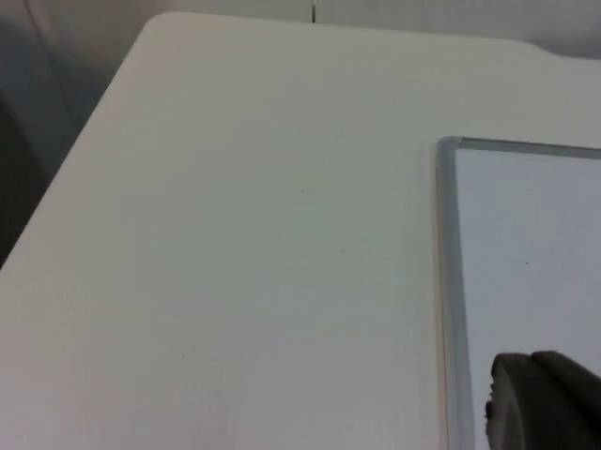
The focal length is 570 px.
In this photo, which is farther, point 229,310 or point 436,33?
point 436,33

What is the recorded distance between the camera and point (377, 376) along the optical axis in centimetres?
42.5

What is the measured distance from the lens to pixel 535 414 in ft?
0.303

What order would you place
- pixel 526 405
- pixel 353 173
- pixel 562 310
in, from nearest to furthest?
pixel 526 405 < pixel 562 310 < pixel 353 173

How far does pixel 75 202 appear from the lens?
1.748 feet

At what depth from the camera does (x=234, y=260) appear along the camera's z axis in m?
0.494

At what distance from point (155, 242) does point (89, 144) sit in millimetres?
156

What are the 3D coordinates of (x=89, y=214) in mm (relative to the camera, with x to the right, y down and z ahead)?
(-194, -19, 524)

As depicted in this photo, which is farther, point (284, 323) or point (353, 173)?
point (353, 173)

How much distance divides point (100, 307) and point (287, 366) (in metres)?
0.156

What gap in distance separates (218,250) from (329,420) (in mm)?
178

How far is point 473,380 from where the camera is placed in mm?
425

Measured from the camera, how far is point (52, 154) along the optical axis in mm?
1011

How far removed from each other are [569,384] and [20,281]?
0.463 m

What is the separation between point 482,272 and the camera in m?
0.492

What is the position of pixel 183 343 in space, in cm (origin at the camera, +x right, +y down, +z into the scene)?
(-9.2, 8.3, 43.9)

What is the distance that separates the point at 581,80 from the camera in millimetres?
691

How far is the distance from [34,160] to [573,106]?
86.2cm

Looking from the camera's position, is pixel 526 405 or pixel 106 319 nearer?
pixel 526 405

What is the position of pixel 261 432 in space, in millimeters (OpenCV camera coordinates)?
(-29, 135, 395)

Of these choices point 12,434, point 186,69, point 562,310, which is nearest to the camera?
point 12,434

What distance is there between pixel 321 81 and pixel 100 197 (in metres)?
0.290

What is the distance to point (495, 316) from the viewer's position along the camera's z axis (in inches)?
18.21
